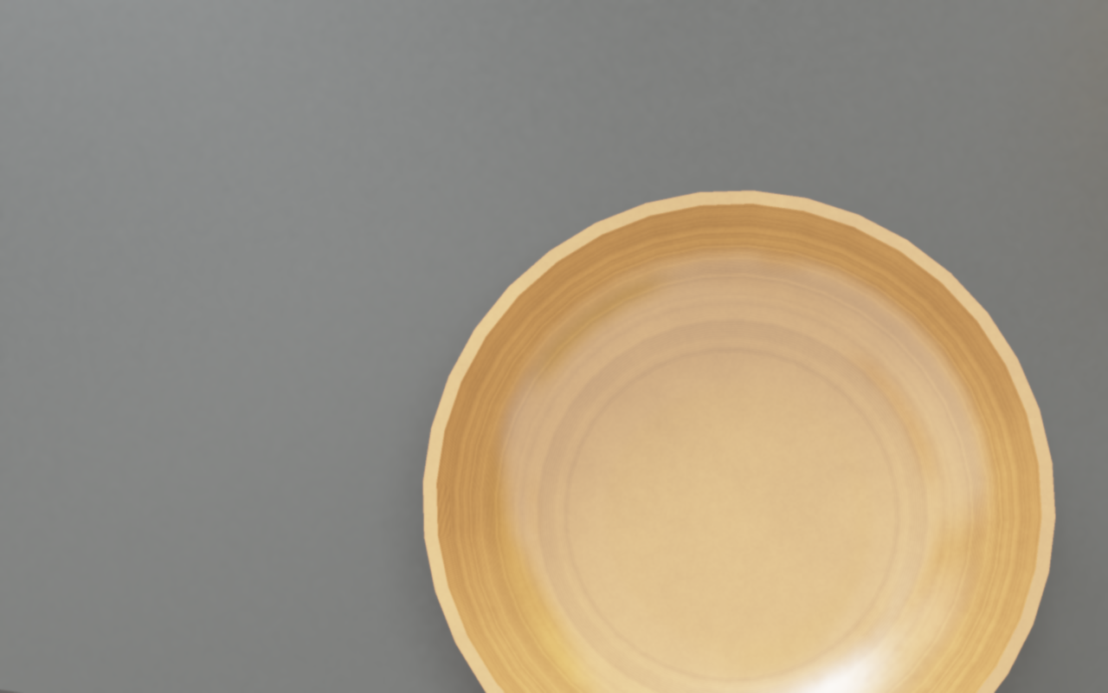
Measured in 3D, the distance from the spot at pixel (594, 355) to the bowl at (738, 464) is 4.3 centimeters.
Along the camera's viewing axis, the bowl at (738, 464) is 70.3 centimeters out.
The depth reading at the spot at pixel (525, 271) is 71.5 centimeters.
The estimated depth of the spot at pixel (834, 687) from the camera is 69.1 centimeters.
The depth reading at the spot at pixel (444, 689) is 69.9 centimeters.
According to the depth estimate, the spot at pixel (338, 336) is 71.3 centimeters from the camera.
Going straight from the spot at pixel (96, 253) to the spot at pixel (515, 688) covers 15.0 centimeters.
